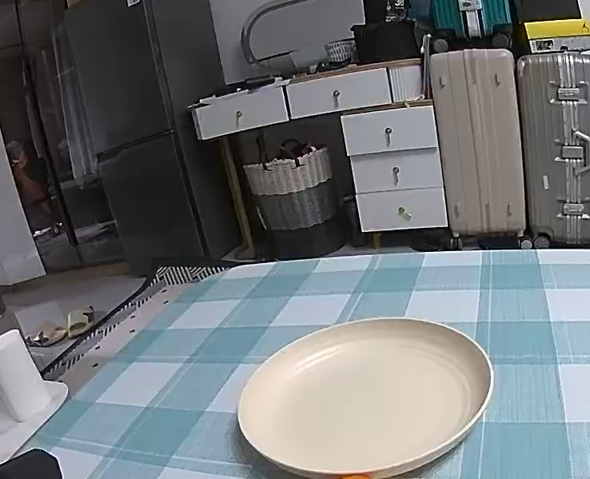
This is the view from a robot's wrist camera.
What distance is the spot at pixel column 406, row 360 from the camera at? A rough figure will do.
40 cm
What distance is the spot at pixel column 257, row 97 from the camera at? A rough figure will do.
189 cm
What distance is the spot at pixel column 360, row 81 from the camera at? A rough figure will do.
176 cm
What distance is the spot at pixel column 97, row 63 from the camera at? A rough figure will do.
210 cm
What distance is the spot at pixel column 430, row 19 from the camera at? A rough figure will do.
171 cm
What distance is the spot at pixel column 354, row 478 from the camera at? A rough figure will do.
26 cm
